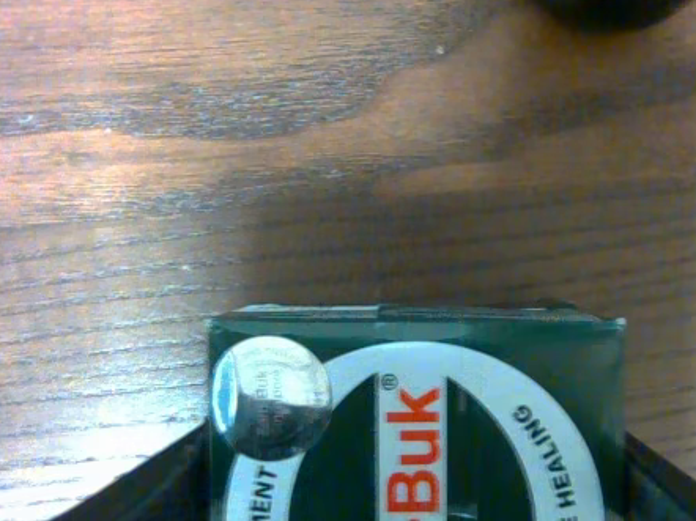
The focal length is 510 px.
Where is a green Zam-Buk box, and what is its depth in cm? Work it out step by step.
Location: (419, 422)
Endpoints: (211, 433), (622, 433)
Span in the image = 622 - 211 = 411 px
True span: about 6.0 cm
Distance = focal length * true span / span in the image = 510 * 6.0 / 411 = 7.4 cm
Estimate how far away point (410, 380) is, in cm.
7.3
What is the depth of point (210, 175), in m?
0.10
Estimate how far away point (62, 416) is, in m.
0.10
